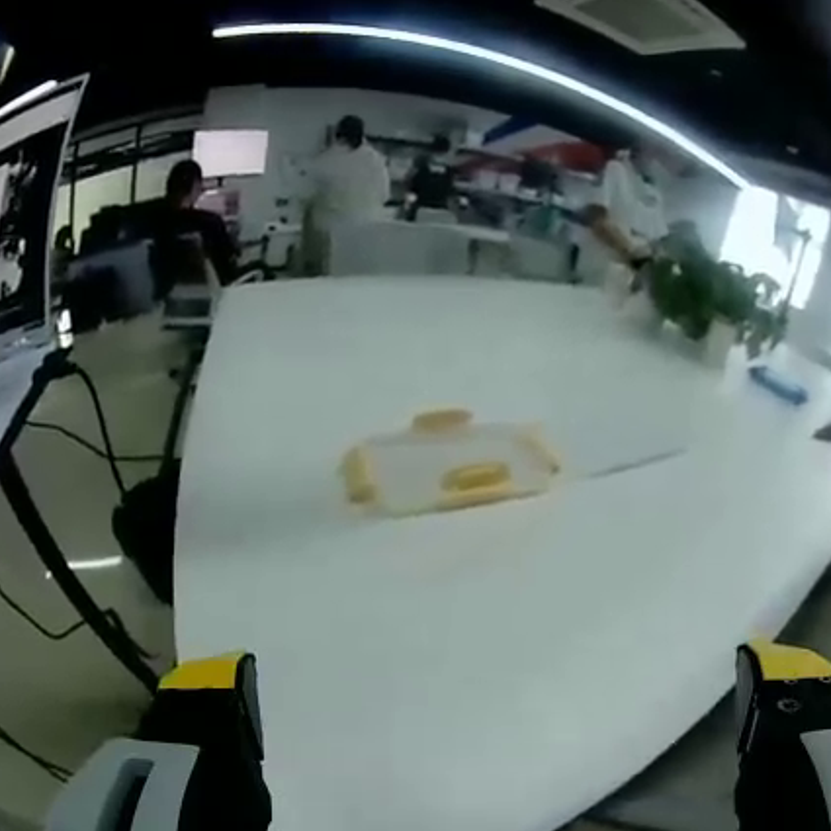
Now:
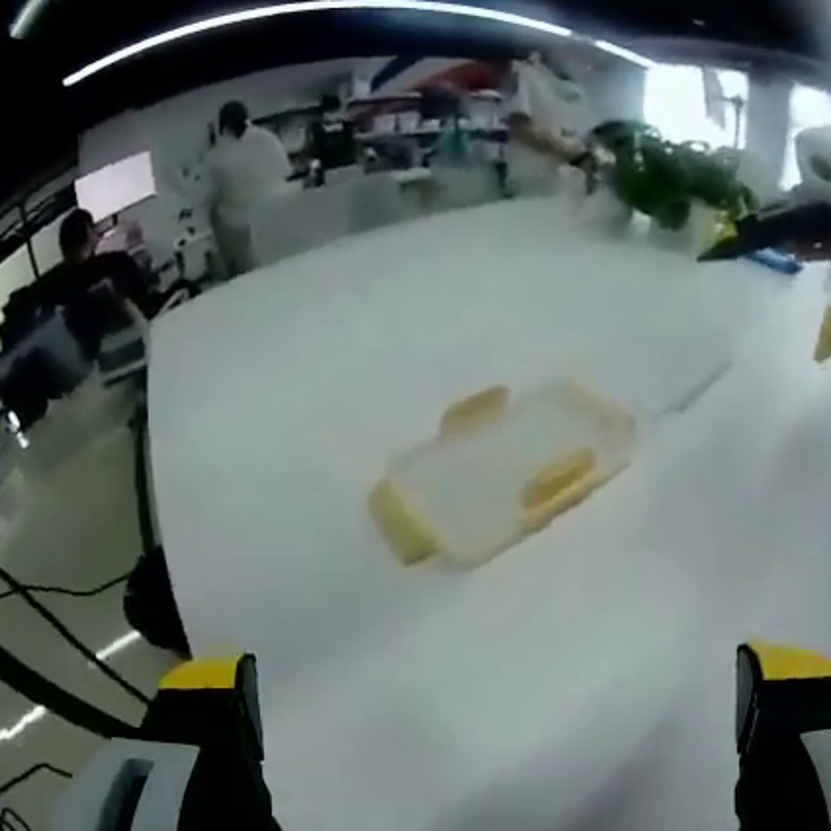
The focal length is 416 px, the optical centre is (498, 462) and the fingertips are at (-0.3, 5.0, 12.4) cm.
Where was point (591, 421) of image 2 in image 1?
[529, 456]
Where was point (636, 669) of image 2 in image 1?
[484, 625]
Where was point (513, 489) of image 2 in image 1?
[438, 474]
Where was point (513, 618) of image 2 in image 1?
[405, 556]
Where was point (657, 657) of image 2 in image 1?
[505, 625]
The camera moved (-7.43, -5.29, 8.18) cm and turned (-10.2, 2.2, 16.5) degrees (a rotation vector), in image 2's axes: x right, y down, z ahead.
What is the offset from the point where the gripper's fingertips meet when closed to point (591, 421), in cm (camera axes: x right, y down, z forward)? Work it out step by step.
Same point in image 1: (529, 456)
Lens distortion: small
Corrected for the turn = (529, 456) rotated by (10.2, -2.2, -16.5) degrees = (500, 376)
Parallax in x = 500 - 591 = -91 px
Pixels from centre = 500 - 498 = 2 px
Depth = (focal length * move right - pixels from centre * move ahead) / parallax = (416 * (-7.43) - 2 * 8.18) / (-91) = (-3090.88 - 16.36) / (-91) = -3107.24 / (-91) = 34.1 cm
Right of the camera: about 7.8 cm
Down from the camera: about -3.4 cm
Offset = (right, down, depth) - fingertips = (7.8, -3.4, 34.1) - (-0.3, 5.0, 12.4) = (8.1, -8.4, 21.7) cm
Between the fingers? no
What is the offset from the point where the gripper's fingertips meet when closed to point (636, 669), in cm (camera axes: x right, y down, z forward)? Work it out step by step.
Same point in image 1: (484, 625)
Lens distortion: too large to triangulate
Estimated depth: about 19.6 cm
Right of the camera: about 7.4 cm
Down from the camera: about 11.2 cm
Offset = (right, down, depth) - fingertips = (7.4, 11.2, 19.6) - (-0.3, 5.0, 12.4) = (7.7, 6.2, 7.2) cm
Between the fingers? no
